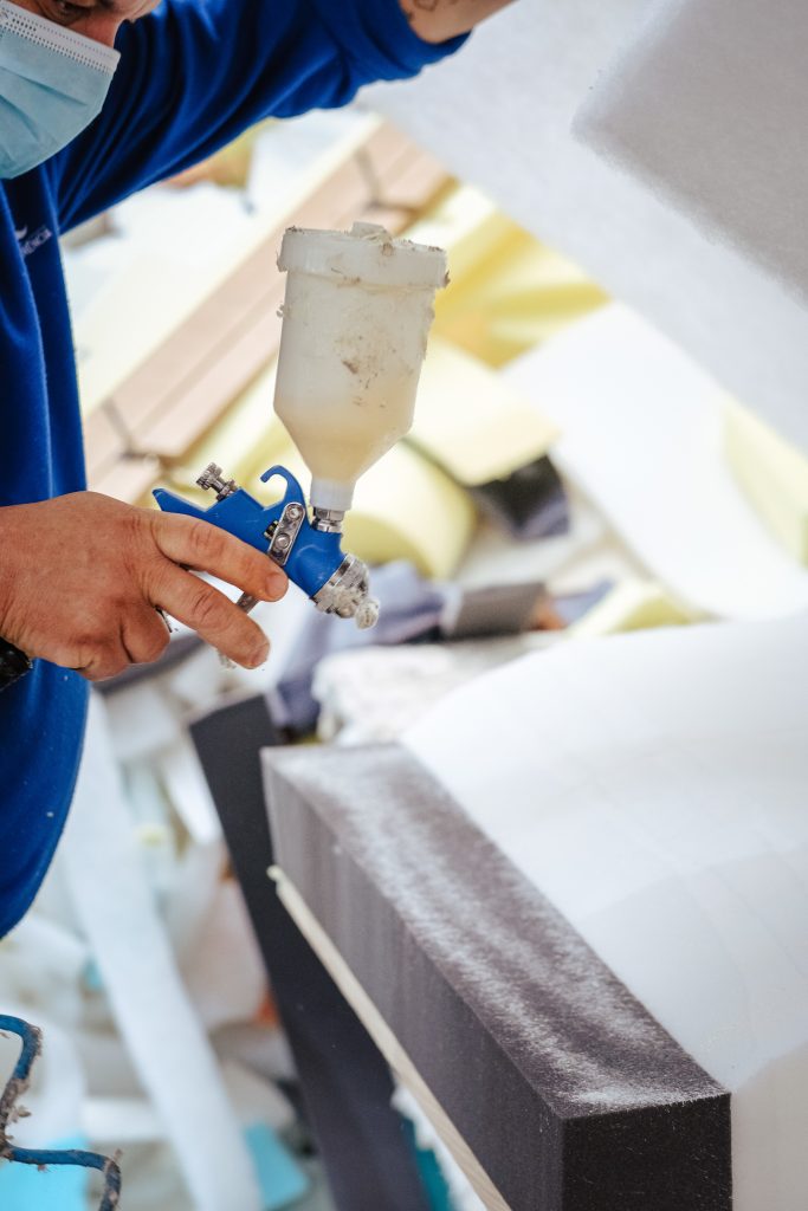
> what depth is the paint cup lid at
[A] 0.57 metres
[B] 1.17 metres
B
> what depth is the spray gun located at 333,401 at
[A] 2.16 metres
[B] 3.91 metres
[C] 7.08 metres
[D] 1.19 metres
D
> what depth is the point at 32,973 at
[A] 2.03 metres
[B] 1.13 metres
A
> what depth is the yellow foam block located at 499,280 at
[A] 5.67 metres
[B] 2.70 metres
B
